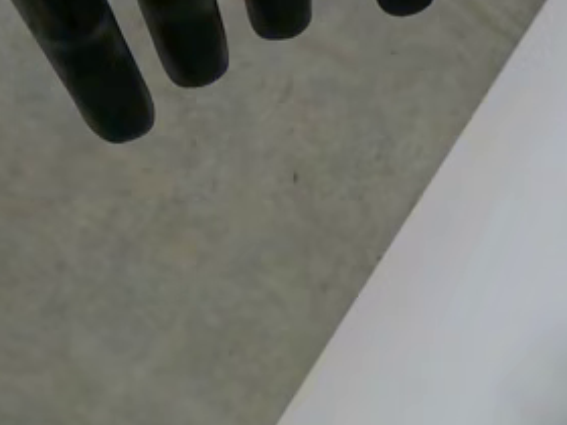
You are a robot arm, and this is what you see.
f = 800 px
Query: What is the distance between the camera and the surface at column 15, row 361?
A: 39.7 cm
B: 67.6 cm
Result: B
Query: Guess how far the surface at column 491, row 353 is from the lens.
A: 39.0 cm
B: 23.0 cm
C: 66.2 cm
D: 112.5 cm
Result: A
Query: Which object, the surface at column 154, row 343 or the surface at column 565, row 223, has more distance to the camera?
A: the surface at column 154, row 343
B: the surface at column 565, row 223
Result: A
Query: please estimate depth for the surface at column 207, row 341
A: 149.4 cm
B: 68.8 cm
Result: B
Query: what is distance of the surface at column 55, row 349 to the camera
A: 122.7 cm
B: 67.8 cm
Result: B
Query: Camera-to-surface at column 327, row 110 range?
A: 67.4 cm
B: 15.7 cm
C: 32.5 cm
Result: A
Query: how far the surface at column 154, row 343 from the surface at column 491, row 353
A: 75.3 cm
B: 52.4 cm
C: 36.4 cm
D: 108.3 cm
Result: C
